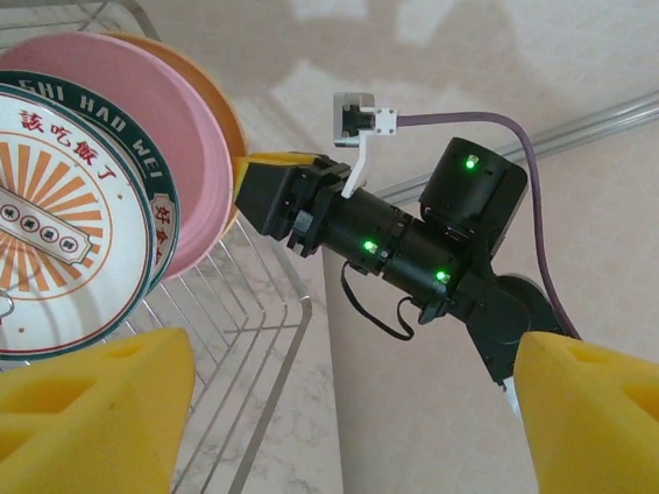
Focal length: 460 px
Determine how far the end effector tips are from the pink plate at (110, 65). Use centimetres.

approximately 30.2 cm

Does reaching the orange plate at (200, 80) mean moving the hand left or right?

left

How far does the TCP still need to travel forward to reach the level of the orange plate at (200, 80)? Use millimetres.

approximately 285 mm

